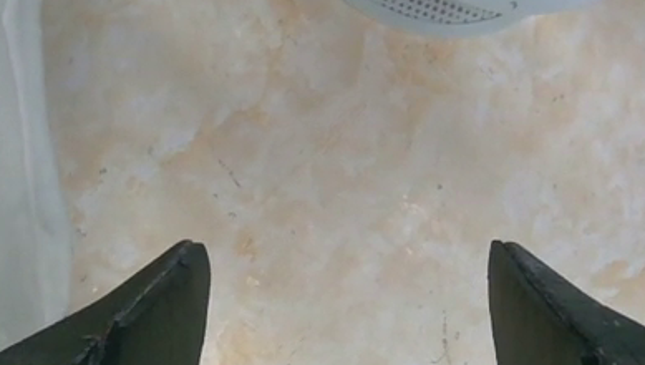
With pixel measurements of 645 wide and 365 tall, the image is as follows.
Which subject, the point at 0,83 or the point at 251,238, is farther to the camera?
the point at 251,238

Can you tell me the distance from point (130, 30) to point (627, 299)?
12.24 inches

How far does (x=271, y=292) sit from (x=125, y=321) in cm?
24.6

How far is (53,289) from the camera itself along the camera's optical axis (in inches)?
9.74

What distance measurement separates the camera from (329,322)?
35.4cm

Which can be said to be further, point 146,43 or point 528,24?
point 528,24

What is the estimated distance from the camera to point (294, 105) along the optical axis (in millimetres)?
346

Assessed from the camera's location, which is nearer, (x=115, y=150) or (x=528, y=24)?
(x=115, y=150)

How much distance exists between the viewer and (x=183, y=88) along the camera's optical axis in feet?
1.08

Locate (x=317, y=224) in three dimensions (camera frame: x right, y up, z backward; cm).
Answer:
(-0.2, -2.0, -35.1)

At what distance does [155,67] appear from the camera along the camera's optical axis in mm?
324

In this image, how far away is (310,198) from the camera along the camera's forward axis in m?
0.35

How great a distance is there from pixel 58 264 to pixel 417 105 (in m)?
0.19

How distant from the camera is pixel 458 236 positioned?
0.38 m

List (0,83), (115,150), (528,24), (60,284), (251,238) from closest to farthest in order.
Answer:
(0,83), (60,284), (115,150), (251,238), (528,24)

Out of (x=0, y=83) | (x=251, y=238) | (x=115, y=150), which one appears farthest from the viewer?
(x=251, y=238)

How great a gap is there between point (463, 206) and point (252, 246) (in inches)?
4.50

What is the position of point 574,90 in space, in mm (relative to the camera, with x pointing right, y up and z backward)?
(143, 52, -399)

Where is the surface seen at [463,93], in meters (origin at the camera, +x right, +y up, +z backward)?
(0.075, 0.047, -0.376)

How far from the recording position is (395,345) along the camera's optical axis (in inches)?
14.39

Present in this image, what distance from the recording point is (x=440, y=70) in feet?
1.22

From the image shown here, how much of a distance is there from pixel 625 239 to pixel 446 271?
0.12 meters

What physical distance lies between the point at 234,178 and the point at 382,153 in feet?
0.25
